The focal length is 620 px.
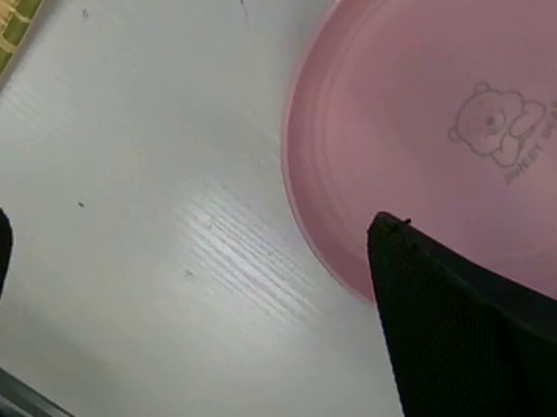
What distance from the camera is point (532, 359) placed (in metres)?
0.078

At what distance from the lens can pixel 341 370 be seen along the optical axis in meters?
0.350

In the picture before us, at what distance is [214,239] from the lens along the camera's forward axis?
0.314m

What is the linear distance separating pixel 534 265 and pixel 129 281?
0.675ft

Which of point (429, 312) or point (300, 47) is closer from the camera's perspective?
point (429, 312)

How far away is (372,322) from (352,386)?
1.68 inches

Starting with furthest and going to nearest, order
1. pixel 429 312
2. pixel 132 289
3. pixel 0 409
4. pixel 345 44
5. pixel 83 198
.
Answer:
pixel 0 409, pixel 132 289, pixel 83 198, pixel 345 44, pixel 429 312

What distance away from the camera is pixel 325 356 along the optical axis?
0.346 m

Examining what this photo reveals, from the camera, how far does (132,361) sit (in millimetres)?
345

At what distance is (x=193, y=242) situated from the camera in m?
0.315

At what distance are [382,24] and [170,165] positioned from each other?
11.9 cm

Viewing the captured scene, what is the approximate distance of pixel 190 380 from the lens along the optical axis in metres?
0.351

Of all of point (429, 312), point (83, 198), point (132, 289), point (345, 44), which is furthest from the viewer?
point (132, 289)

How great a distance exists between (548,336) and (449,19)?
0.221 m

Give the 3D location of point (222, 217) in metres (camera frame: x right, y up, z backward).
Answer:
(-0.029, -0.004, -0.309)

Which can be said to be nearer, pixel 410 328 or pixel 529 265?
pixel 410 328

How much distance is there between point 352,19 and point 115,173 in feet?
0.439

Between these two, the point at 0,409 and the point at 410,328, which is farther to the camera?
the point at 0,409

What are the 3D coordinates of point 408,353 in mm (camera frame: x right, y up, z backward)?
(24, -27, -124)

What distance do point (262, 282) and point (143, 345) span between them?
0.252 ft

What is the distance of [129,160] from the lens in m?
0.295

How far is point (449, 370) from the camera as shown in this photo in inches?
4.10

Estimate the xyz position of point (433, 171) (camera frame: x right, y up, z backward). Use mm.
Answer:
(73, 18, -303)
